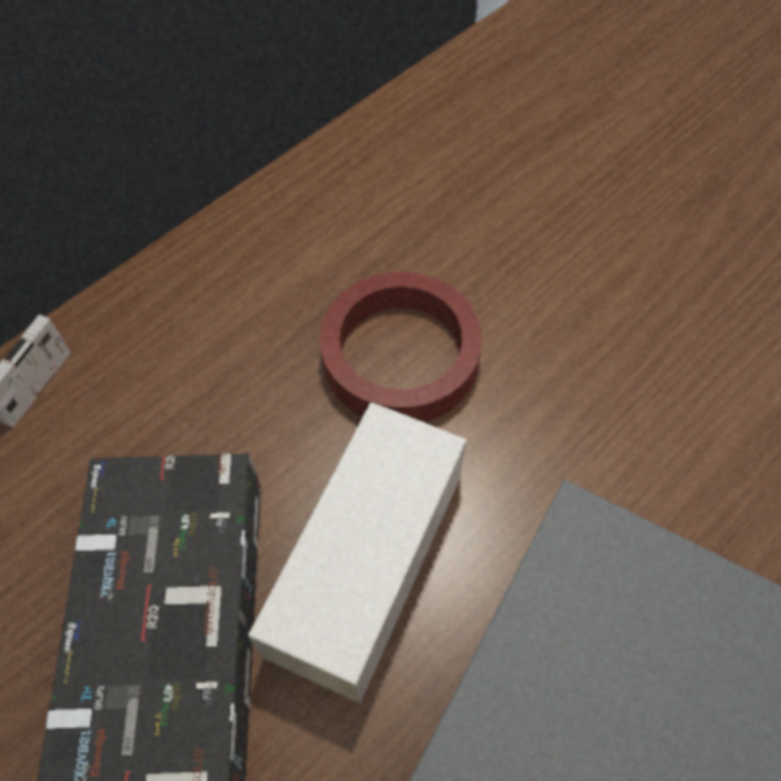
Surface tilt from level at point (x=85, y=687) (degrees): 0
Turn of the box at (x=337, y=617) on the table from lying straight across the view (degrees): 66
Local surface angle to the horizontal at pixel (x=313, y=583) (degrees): 0
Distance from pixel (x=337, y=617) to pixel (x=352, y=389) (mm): 145
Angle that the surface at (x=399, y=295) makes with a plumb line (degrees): 1
